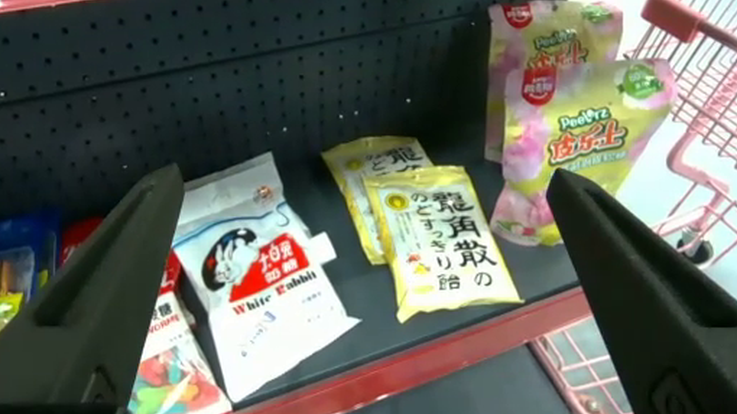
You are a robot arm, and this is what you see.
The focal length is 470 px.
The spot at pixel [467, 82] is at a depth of 26 inches.
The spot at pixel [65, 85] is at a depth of 17 inches.
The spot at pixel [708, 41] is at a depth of 20 inches.
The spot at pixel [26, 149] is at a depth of 18 inches.
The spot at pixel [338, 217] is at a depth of 22 inches.
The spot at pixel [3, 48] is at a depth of 16 inches.
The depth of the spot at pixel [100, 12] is 16 inches.
